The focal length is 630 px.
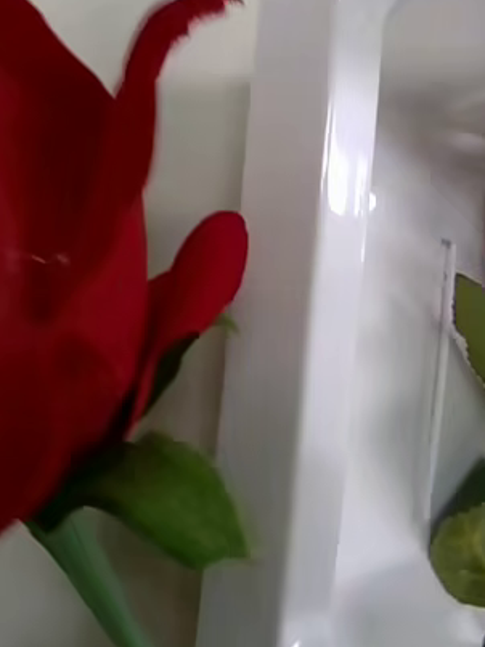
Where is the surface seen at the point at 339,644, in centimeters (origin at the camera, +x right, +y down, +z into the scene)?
(2.4, 8.1, 15.7)

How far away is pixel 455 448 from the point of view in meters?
0.18

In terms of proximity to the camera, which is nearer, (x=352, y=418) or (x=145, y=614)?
(x=145, y=614)

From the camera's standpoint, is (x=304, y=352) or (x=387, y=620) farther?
(x=387, y=620)

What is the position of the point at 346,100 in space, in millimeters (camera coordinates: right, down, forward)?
(17, -37, 108)

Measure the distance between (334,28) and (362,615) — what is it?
0.14 m

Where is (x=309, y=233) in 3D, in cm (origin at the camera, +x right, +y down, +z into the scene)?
(1.1, -1.5, 10.9)

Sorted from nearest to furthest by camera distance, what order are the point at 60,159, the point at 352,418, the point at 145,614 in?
the point at 60,159 < the point at 145,614 < the point at 352,418

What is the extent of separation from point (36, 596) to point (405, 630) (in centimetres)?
10.3

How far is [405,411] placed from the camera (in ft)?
0.55

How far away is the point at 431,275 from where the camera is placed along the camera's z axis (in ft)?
0.55

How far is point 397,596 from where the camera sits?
16.8 cm

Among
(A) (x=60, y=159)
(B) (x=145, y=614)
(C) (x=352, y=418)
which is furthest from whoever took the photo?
(C) (x=352, y=418)

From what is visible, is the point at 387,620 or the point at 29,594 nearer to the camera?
the point at 29,594

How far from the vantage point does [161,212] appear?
130 mm

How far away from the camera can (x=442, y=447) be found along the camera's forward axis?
0.17m

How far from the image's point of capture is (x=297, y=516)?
105 mm

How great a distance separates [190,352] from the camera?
134 millimetres

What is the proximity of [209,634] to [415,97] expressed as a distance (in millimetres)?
128

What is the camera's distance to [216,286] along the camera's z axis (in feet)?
0.36

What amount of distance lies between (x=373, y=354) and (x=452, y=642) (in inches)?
3.55

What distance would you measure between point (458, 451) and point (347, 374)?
8.4 cm

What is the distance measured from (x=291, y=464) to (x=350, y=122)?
0.06 meters
